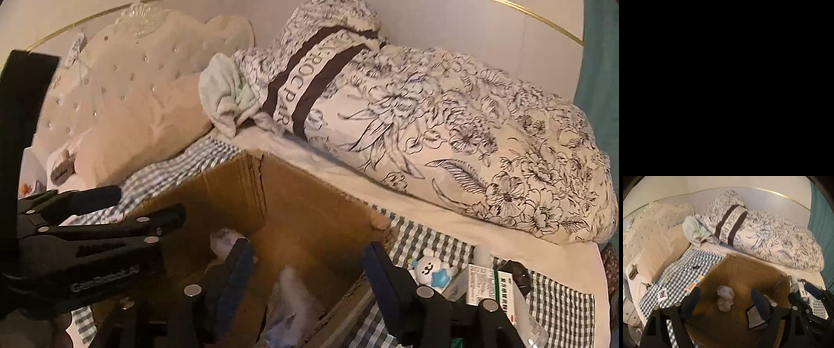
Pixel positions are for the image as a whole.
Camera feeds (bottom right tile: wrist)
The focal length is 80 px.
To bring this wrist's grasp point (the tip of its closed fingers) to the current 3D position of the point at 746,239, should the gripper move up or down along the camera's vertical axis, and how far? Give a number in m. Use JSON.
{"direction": "up", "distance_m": 0.186}

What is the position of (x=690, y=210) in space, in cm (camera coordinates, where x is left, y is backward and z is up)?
(65.7, -113.9, 104.2)

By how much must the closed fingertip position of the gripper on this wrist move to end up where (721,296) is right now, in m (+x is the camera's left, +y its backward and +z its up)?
(0.015, -0.153, -0.075)

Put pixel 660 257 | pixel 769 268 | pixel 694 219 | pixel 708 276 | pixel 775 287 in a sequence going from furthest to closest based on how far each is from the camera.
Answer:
pixel 694 219 > pixel 660 257 > pixel 775 287 > pixel 769 268 > pixel 708 276

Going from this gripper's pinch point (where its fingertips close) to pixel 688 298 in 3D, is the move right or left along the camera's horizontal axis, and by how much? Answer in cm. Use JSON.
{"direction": "left", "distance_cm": 4.2}

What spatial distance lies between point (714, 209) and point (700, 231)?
25.6 cm

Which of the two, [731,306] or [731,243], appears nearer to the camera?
[731,306]

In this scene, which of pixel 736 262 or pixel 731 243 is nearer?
pixel 736 262

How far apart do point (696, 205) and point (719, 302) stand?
64.43 inches

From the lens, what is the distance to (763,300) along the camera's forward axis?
0.263 ft

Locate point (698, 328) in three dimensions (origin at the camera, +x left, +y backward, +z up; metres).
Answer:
(0.093, -0.213, -0.217)

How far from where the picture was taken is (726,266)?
0.285 meters

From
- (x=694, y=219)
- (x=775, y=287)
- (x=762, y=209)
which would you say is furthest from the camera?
(x=762, y=209)

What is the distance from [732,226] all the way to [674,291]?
46.2 cm

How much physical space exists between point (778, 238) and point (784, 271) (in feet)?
0.675

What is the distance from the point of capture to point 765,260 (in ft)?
1.582

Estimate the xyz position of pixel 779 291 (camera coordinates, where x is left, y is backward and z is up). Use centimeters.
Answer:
(-18.8, -22.9, -8.7)

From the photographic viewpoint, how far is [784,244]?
392 mm

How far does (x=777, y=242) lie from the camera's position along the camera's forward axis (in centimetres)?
40.2

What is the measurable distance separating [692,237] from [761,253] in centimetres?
48.6

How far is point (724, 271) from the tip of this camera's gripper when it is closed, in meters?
0.161

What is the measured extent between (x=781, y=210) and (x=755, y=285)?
3.648 feet

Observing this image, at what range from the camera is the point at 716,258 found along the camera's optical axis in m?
0.486

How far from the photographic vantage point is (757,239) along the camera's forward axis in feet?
1.367

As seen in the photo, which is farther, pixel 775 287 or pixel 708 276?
pixel 775 287

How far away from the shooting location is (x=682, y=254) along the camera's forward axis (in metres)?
0.510

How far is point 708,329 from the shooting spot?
21.6cm
